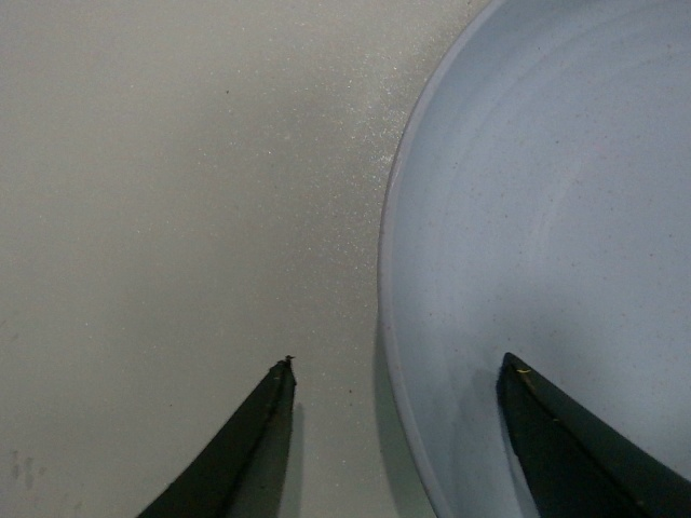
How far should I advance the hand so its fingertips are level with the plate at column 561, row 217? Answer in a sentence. The fingertips would draw even with the plate at column 561, row 217 after a forward move of 1.2 inches.
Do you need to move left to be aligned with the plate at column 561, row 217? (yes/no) no
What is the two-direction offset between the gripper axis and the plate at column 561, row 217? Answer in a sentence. It's 2.0 inches to the right and 0.9 inches up in the gripper's frame.
